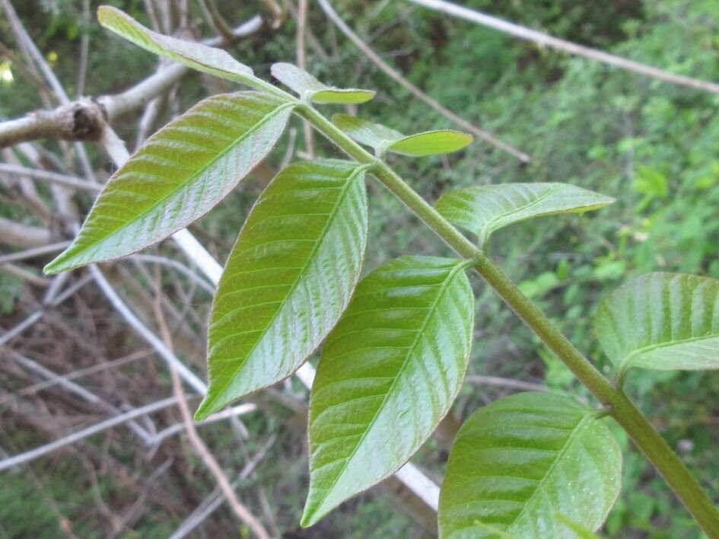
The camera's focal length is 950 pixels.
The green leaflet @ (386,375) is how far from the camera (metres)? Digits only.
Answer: 0.225
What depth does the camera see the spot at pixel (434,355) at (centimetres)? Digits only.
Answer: 22.7
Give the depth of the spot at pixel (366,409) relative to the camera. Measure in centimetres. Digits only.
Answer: 22.1
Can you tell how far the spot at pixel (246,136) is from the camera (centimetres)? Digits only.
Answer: 24.0
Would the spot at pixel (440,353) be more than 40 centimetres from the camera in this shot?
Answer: No.
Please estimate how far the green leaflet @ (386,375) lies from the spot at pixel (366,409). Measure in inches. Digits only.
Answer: 0.4
